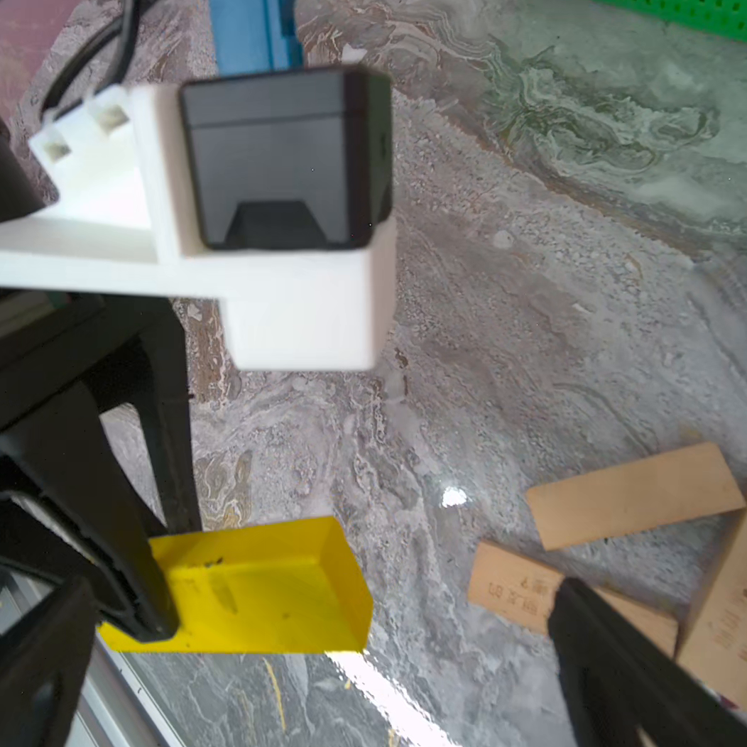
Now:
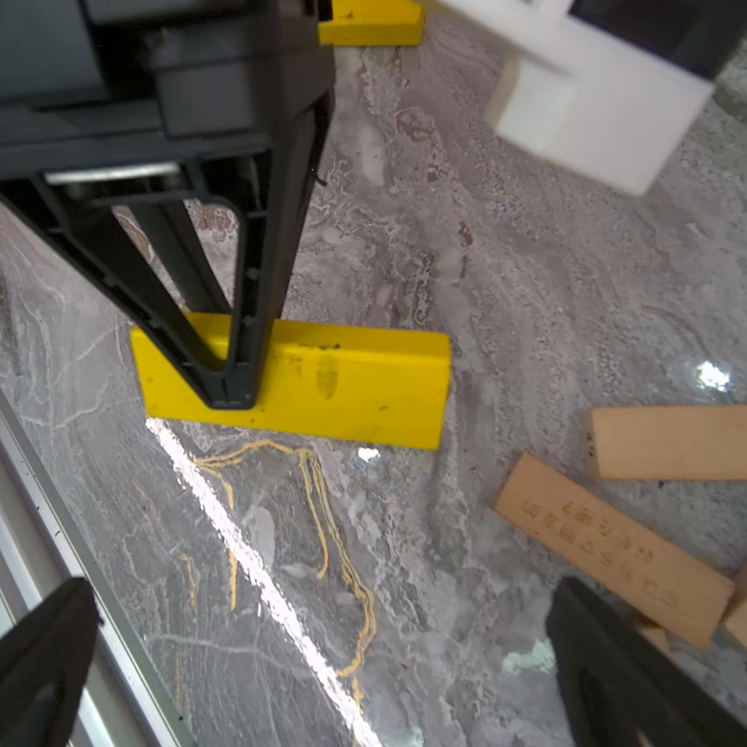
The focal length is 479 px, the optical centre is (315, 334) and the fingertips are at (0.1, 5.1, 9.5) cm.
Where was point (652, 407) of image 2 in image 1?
[573, 477]
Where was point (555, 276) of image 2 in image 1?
[478, 375]
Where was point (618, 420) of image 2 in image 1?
[549, 494]
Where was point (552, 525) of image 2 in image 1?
[515, 602]
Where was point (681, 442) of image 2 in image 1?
[602, 503]
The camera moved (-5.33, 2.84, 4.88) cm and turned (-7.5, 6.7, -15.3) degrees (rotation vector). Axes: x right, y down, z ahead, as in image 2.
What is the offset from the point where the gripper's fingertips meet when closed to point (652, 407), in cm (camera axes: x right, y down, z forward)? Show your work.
Same point in image 1: (573, 477)
Lens distortion: small
Corrected for the turn = (573, 477) rotated by (7.5, -6.7, 15.3) degrees = (463, 456)
Disparity in x = 463 - 652 = -189 px
Pixels from centre = 463 - 315 = 148 px
Depth = (focal length × move right - pixels from centre × move ahead) / disparity = (479 × (-5.33) - 148 × 4.88) / (-189) = (-2553.07 - 722.24) / (-189) = -3275.31 / (-189) = 17.3 cm
Right of the camera = (x - centre x) × depth / focal length = (652 - 315) × 17.3 / 479 = 12.2 cm
Down from the camera = (y - centre y) × depth / focal length = (407 - 334) × 17.3 / 479 = 2.6 cm
Offset = (right, down, depth) - fingertips = (12.2, 2.6, 17.3) - (0.1, 5.1, 9.5) = (12.1, -2.5, 7.8) cm
Would the fingertips close on that exact spot? no
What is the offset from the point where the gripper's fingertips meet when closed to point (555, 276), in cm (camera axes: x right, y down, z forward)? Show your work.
Same point in image 1: (478, 375)
Lens distortion: small
Corrected for the turn = (478, 375) rotated by (7.5, -6.7, 15.3) degrees = (410, 345)
Disparity in x = 410 - 555 = -145 px
Pixels from centre = 410 - 315 = 95 px
Depth = (focal length × move right - pixels from centre × move ahead) / disparity = (479 × (-5.33) - 95 × 4.88) / (-145) = (-2553.07 - 463.6) / (-145) = -3016.67 / (-145) = 20.8 cm
Right of the camera = (x - centre x) × depth / focal length = (555 - 315) × 20.8 / 479 = 10.4 cm
Down from the camera = (y - centre y) × depth / focal length = (276 - 334) × 20.8 / 479 = -2.5 cm
Offset = (right, down, depth) - fingertips = (10.4, -2.5, 20.8) - (0.1, 5.1, 9.5) = (10.3, -7.6, 11.3) cm
Would the fingertips close on that exact spot? no
